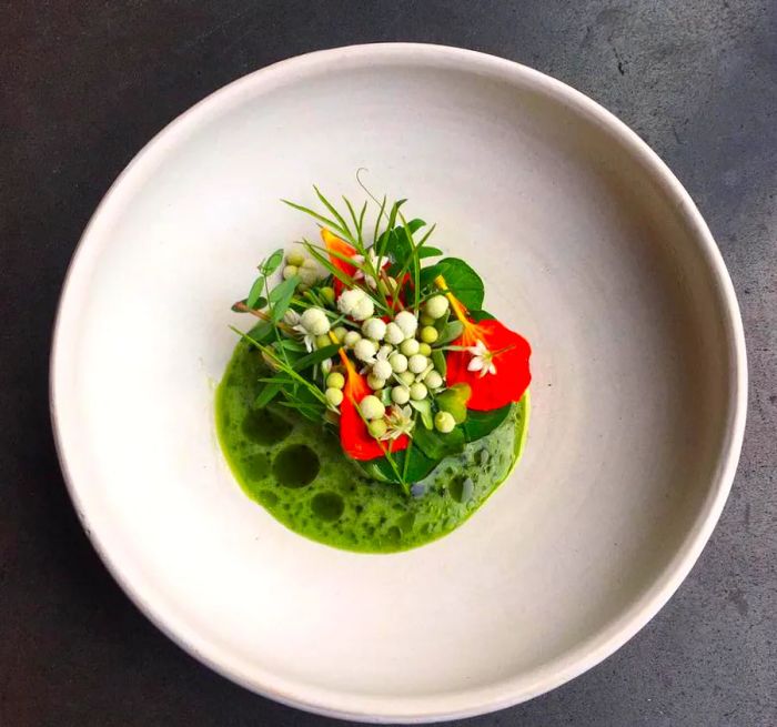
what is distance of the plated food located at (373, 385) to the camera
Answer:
0.299 meters
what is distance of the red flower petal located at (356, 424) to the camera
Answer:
0.297 meters
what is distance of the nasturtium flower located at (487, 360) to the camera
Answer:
0.299 meters
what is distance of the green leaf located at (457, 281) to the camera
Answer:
0.316 meters
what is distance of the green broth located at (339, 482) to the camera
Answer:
0.321 meters
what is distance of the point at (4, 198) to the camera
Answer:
0.327 meters
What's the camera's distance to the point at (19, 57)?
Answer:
0.328 meters
